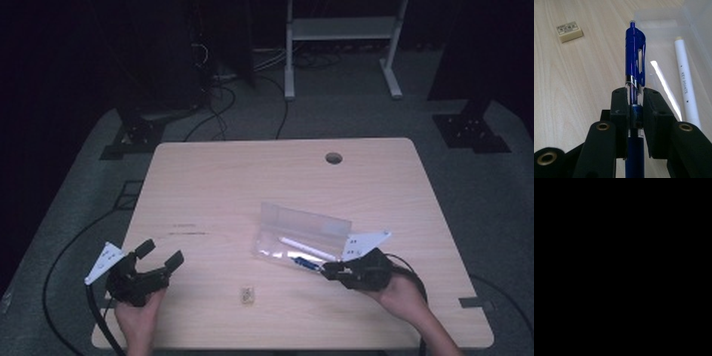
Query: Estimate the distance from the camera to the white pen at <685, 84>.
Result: About 185 millimeters
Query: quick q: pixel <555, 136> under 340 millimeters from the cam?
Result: Yes
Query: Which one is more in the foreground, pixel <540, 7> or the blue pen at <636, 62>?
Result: The blue pen at <636, 62>
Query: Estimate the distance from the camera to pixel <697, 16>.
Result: About 215 millimeters
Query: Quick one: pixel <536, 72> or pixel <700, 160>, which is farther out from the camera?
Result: Pixel <536, 72>
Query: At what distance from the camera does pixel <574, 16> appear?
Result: About 255 millimeters
